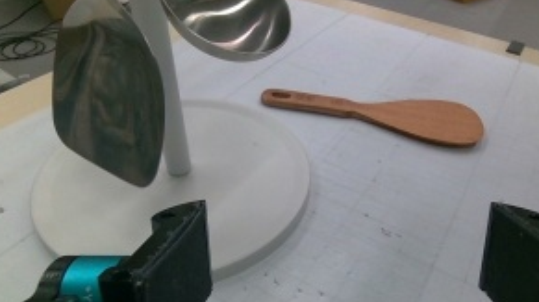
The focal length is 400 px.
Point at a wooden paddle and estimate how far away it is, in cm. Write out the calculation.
Position in the image: (436, 121)
Edges: (264, 93), (481, 129)
Apparent span = √((481 - 264)² + (129 - 93)²) = 220 px
True span ≈ 21.8 cm
Depth = focal length × true span / apparent span = 400 × 21.8 / 220 = 39.6 cm
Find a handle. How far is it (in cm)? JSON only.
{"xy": [282, 99], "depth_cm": 40.3}
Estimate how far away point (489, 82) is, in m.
0.48
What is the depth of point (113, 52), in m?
0.21
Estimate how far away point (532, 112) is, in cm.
43.5
